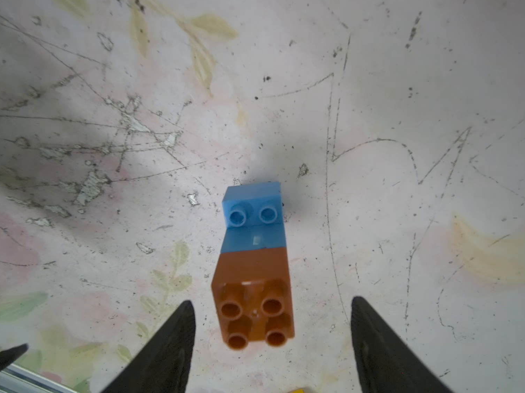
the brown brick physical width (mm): 29
